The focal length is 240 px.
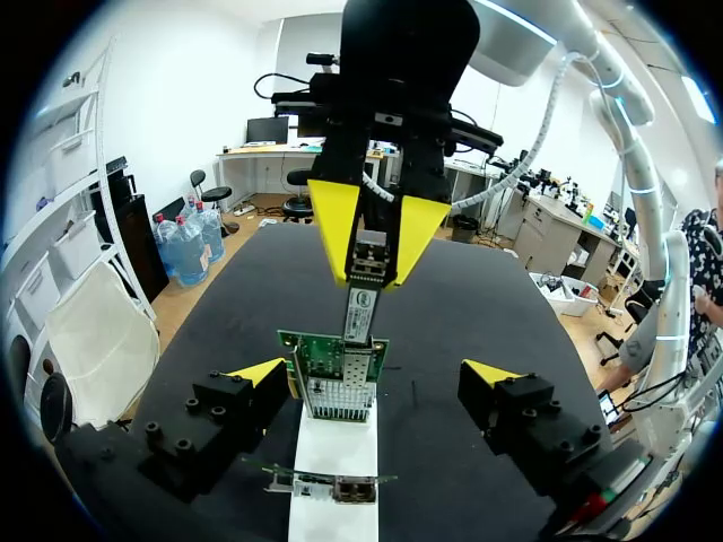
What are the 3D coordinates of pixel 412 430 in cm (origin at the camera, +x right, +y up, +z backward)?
(4.3, -16.7, -21.5)

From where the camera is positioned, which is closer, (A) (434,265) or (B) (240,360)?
(B) (240,360)

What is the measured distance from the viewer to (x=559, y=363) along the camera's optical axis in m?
0.29

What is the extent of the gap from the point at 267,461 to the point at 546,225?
198.7 cm

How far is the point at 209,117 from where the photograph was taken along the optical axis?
1616 millimetres

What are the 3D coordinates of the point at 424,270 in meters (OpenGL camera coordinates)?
(0.103, 0.011, -0.468)

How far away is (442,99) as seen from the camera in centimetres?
12.6

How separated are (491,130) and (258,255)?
9.647ft

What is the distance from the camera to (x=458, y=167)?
2.09m

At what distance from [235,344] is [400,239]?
276 mm

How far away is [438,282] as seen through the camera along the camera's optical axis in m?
0.44

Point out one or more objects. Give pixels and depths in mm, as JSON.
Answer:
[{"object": "optical module", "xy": [359, 308], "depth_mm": 113}, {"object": "metal network port", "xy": [356, 364], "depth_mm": 138}, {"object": "end board", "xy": [322, 353], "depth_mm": 140}]

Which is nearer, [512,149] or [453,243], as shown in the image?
[453,243]

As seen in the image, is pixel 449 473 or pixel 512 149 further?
pixel 512 149

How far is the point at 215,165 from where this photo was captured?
79.07 inches

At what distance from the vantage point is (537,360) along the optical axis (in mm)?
298

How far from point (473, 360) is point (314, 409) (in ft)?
0.74

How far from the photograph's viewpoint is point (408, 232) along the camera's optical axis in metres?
0.12
